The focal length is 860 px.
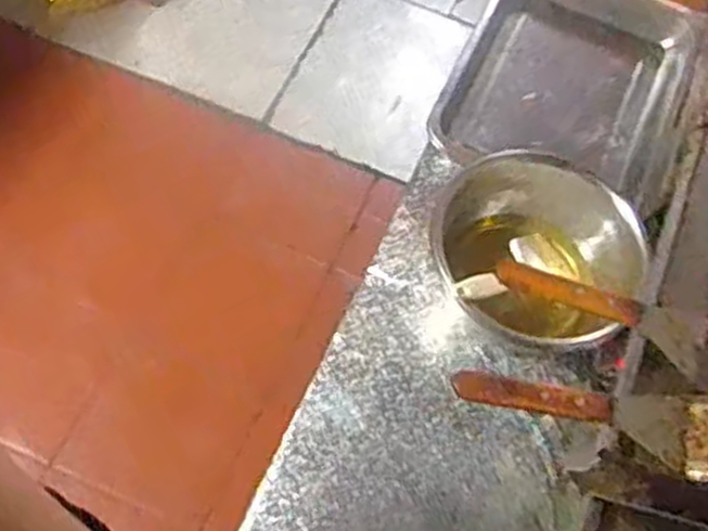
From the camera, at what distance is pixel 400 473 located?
0.83 metres

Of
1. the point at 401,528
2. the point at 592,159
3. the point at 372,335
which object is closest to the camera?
the point at 401,528

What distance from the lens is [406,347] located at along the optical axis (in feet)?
2.94

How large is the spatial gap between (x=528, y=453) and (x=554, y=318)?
0.14 meters

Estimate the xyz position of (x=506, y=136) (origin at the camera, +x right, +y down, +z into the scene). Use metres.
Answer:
(0.183, -0.156, 1.032)

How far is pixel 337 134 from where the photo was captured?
6.841ft

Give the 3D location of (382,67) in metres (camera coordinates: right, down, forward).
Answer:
(0.068, -0.484, 2.091)

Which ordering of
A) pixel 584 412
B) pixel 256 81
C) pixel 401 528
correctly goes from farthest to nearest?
pixel 256 81 → pixel 401 528 → pixel 584 412

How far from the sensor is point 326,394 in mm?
862

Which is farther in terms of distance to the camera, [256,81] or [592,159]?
[256,81]

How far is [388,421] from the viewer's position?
2.801 ft

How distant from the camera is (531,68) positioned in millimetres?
1085

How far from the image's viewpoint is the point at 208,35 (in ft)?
6.97

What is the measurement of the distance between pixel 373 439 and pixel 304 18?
155.1 cm

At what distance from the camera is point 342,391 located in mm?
864

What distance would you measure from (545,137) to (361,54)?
45.28 inches

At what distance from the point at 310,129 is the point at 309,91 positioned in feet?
0.33

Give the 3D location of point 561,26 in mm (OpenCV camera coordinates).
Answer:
(268, -310, 1115)

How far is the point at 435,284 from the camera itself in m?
0.93

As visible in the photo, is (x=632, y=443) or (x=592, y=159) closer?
(x=632, y=443)

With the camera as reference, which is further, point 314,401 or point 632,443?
point 314,401

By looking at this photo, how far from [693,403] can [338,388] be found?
329 millimetres

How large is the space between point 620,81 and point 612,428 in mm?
540
